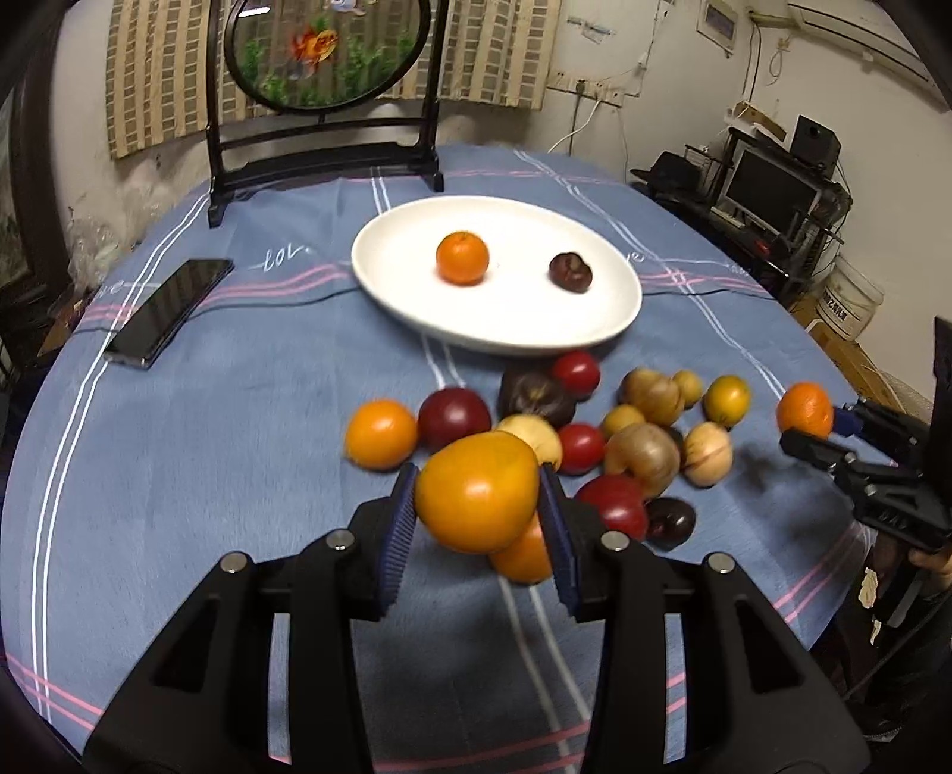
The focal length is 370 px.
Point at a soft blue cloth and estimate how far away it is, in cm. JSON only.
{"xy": [190, 501], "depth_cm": 14.9}
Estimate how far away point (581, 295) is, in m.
0.321
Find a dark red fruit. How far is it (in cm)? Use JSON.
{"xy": [454, 412], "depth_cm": 18.2}
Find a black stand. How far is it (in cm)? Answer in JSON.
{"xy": [417, 157], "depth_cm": 50.8}
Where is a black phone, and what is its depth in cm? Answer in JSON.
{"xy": [177, 296], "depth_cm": 25.3}
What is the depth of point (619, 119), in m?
1.098
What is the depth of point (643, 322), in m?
0.312
